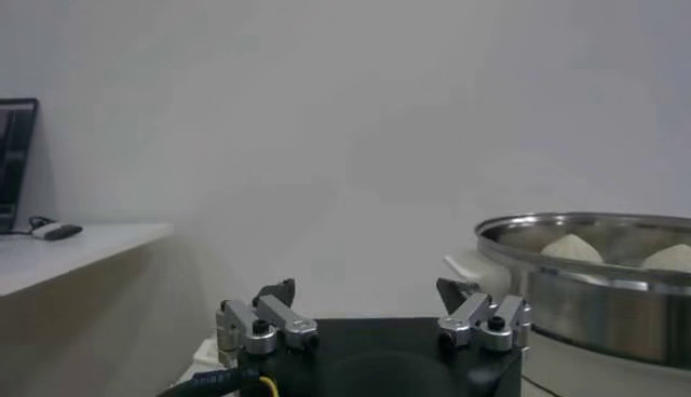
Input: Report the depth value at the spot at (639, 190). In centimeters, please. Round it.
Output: I'd say 66 centimeters.
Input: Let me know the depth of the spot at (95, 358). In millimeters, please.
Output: I'd say 698 millimeters.
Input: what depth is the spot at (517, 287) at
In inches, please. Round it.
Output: It's about 13 inches away.
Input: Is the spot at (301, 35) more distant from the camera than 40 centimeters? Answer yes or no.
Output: yes
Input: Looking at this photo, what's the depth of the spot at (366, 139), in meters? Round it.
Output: I'd estimate 0.65 meters.
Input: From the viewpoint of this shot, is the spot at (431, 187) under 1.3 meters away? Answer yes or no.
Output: yes
